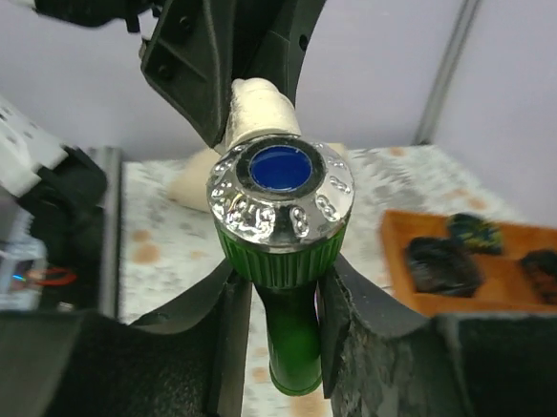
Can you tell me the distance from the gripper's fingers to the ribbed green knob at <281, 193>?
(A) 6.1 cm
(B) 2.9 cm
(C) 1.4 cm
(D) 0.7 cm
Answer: A
